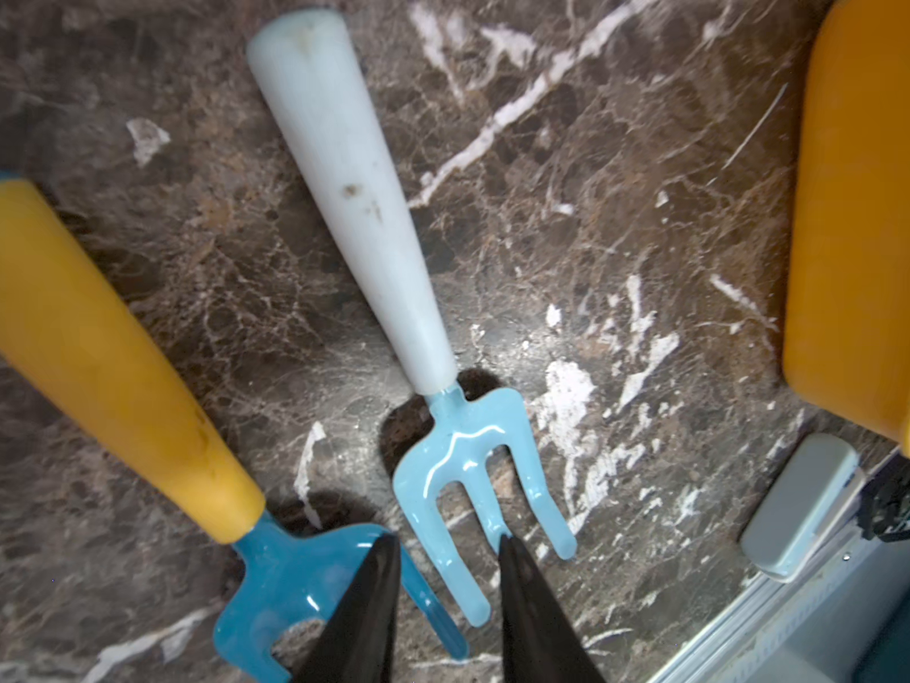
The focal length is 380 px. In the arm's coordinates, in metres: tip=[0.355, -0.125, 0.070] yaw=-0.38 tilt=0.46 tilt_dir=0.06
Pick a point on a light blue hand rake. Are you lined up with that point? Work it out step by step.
Light blue hand rake: at (303, 62)
Where the gripper would land: (384, 436)
Offset right in the picture ≈ -0.020 m
Offset up in the picture ≈ 0.107 m
Picture right, in the arm's axes = (cos(yaw), sin(yaw)) = (cos(-0.38), sin(-0.38)) = (0.929, -0.371)
Picture up, in the arm's axes = (-sin(yaw), cos(yaw)) = (0.371, 0.929)
Move = offset right · picture right + offset up · picture up = -0.020 · (0.929, -0.371) + 0.107 · (0.371, 0.929) = (0.021, 0.107) m
New position = tip + move = (0.355, -0.125) + (0.021, 0.107) = (0.376, -0.018) m
Distance to move = √(0.021² + 0.107²) = 0.109 m
Lined up (within 0.02 m)? 0.109 ≥ 0.02, so no
